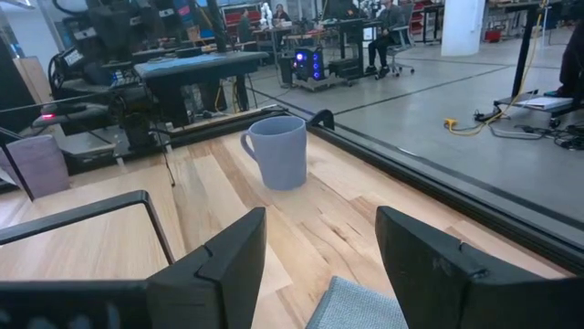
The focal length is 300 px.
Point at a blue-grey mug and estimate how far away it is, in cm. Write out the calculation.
Pixel: (277, 150)
Edges: (274, 117), (274, 189)
Apparent size = 189 - 117 = 72 px
True size ≈ 11.6 cm
Distance = focal length × true size / apparent size = 300 × 11.6 / 72 = 48.3 cm
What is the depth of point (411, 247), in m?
0.079
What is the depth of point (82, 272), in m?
0.354
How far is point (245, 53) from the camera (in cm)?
124.6
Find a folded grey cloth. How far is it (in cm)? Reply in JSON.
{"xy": [359, 306], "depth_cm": 25.1}
